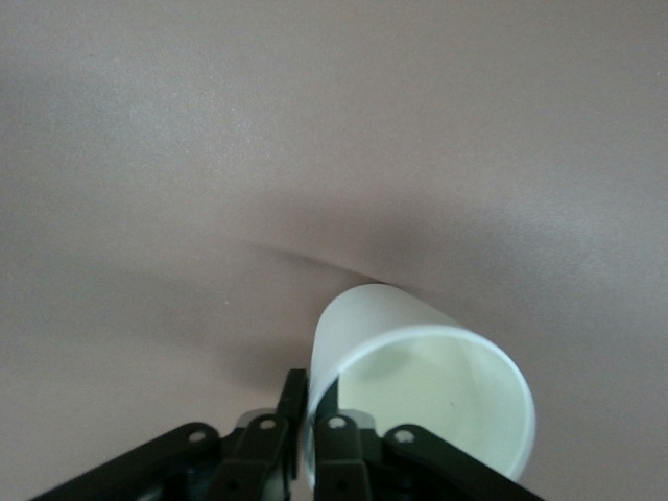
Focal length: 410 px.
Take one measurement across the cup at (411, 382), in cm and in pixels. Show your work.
Real size ≈ 7.9 cm
Opposite edges: (309, 385), (525, 380)
Size in pixels = √((525 − 309)² + (385 − 380)²) = 216 px
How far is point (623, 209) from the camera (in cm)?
20.9
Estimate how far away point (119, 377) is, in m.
0.21
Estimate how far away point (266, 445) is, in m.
0.11
